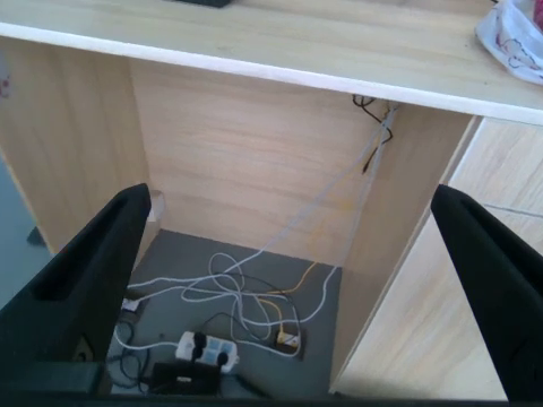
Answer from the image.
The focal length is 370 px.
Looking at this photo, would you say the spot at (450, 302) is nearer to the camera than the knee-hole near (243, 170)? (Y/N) Y
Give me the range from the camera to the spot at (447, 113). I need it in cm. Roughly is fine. 58 centimeters
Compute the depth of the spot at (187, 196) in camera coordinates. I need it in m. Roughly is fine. 1.31 meters
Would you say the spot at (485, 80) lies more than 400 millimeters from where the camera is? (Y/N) Y
